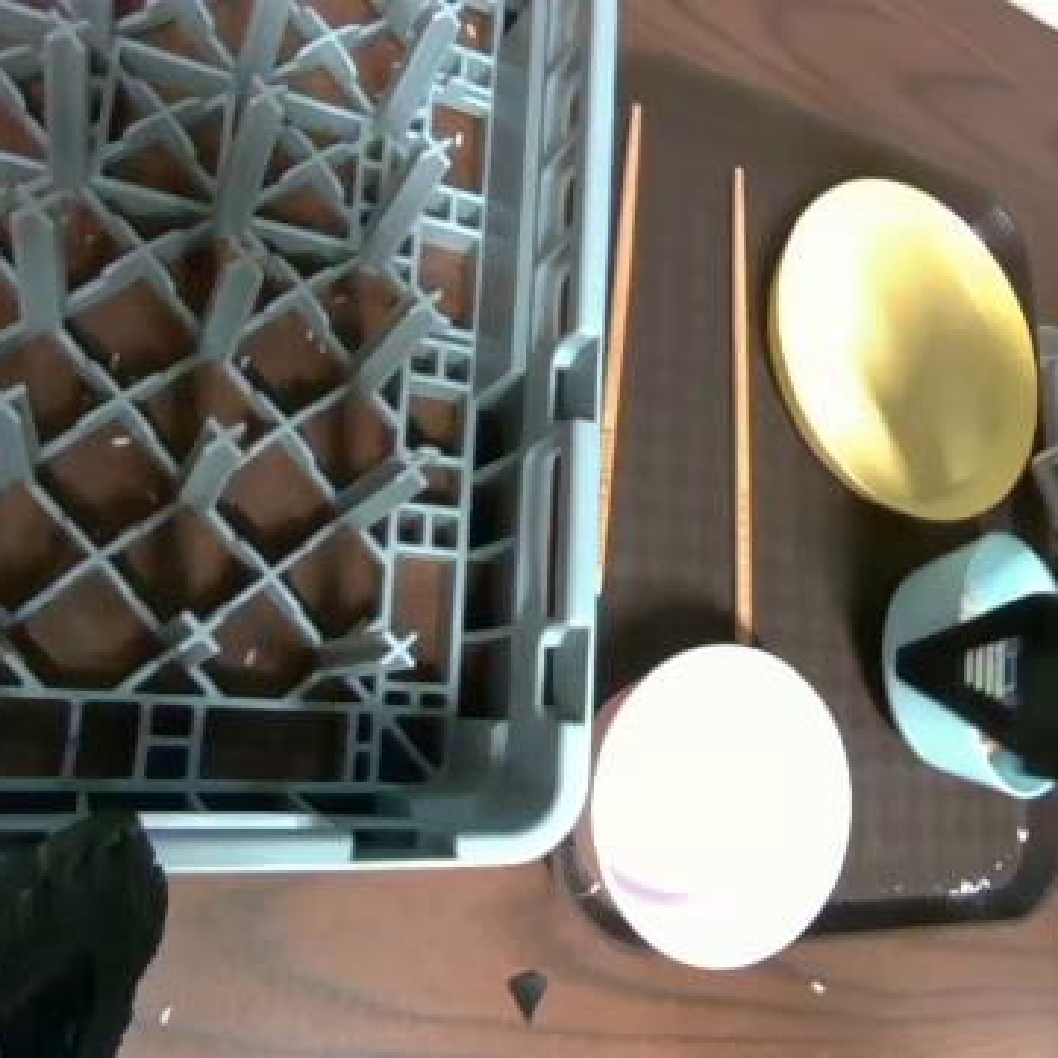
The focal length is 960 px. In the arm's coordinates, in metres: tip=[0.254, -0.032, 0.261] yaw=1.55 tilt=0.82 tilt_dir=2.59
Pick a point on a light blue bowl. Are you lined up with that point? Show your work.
Light blue bowl: at (983, 574)
Where the gripper would land if lowered vertically: (221, 781)
Error right in the picture ≈ 0.303 m
Error up in the picture ≈ 0.088 m
Picture right, in the arm's axes = (cos(yaw), sin(yaw)) = (cos(1.55), sin(1.55)) = (0.021, 1.000)
Picture up, in the arm's axes = (-sin(yaw), cos(yaw)) = (-1.000, 0.021)
Move = error right * picture right + error up * picture up = 0.303 * (0.021, 1.000) + 0.088 * (-1.000, 0.021) = (-0.082, 0.305) m
Target = tip + move = (0.254, -0.032) + (-0.082, 0.305) = (0.172, 0.273) m
Distance to move = sqrt((-0.082)^2 + 0.305^2) = 0.316 m
Lined up (within 0.02 m)? 0.316 >= 0.02, so no
